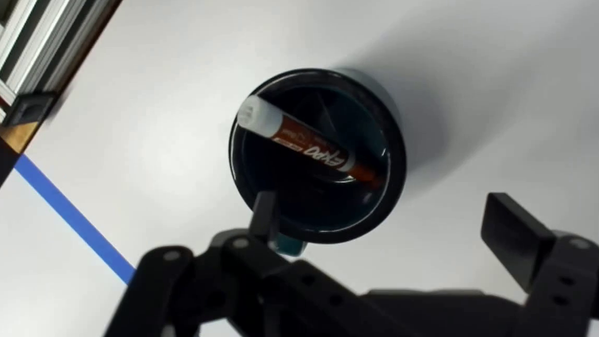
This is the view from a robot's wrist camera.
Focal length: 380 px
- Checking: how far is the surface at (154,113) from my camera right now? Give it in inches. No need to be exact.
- 14 in
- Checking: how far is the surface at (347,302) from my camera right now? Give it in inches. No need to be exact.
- 3 in
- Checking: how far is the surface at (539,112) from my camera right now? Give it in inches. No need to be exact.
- 10 in
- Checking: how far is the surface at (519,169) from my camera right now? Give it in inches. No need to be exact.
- 11 in
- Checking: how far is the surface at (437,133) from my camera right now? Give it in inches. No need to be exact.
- 11 in
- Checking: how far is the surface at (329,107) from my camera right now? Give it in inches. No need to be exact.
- 11 in
